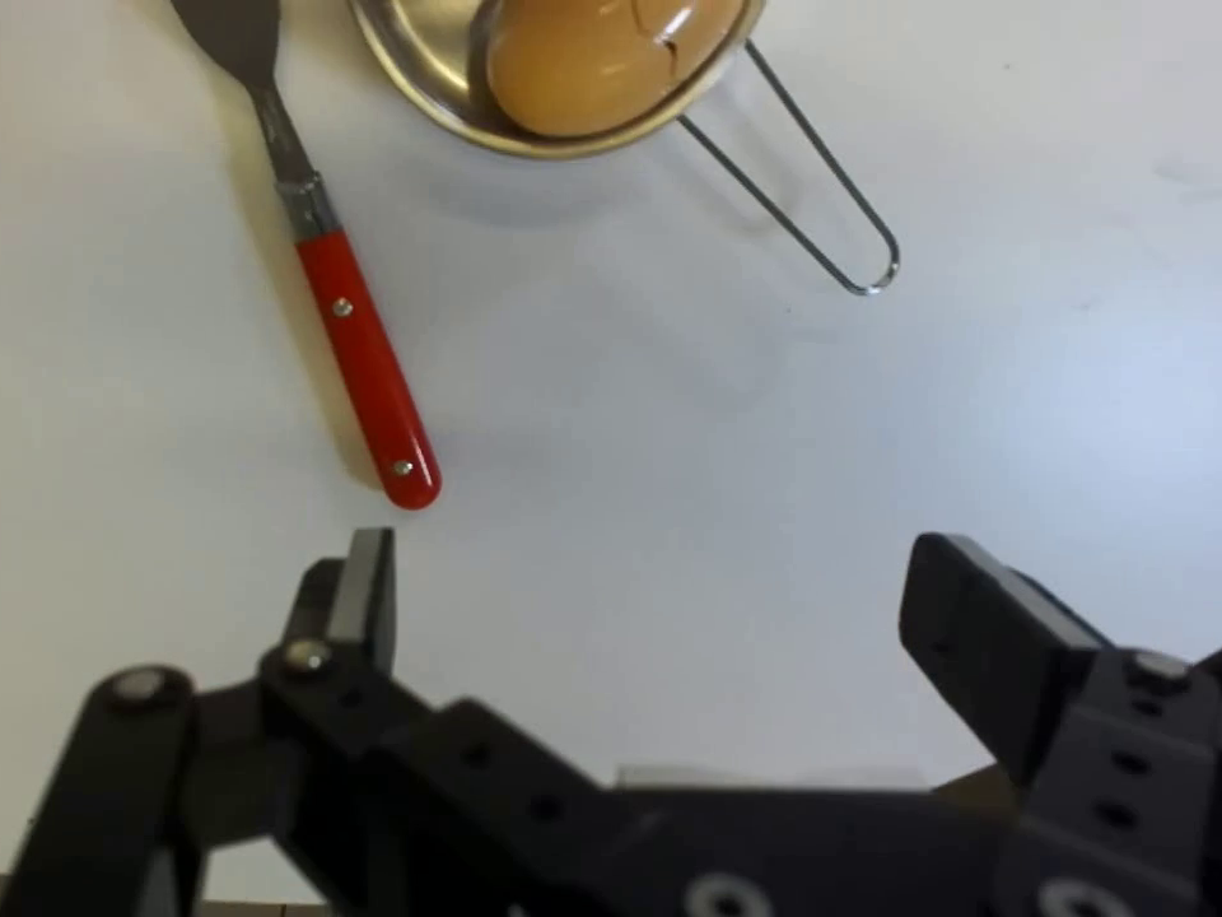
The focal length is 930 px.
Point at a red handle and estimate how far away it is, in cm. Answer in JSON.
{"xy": [376, 386], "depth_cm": 26.4}
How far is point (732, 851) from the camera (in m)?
0.079
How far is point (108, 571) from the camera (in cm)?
29.9
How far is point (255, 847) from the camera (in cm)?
33.4
